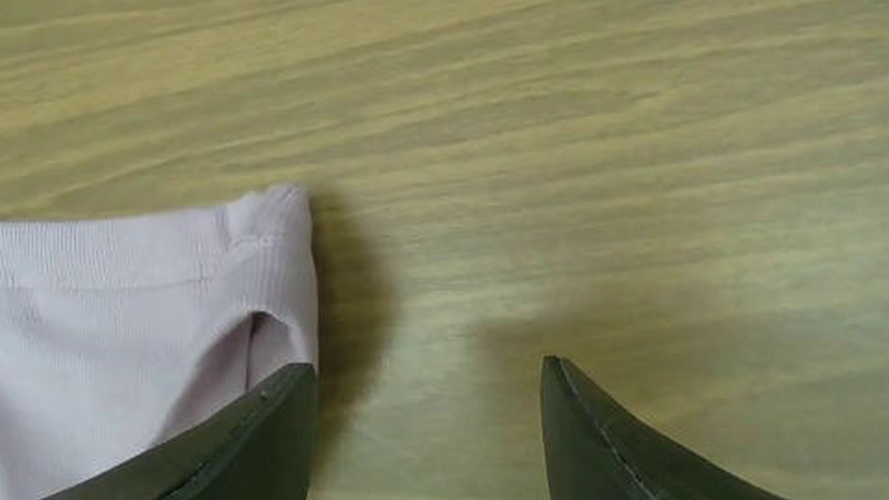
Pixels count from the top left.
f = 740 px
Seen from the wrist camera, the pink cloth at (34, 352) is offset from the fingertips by 14.3 cm left.
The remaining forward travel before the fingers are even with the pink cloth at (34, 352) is 6.7 cm.
